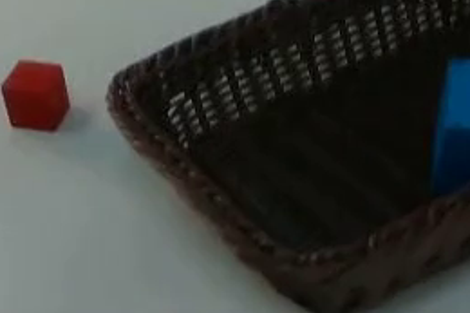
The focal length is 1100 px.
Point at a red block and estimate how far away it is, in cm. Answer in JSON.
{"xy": [37, 100], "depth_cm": 64.1}
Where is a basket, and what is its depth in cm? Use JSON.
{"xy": [290, 118], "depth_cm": 62.7}
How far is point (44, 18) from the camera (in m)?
0.738
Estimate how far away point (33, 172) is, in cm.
62.9
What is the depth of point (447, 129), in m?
0.534
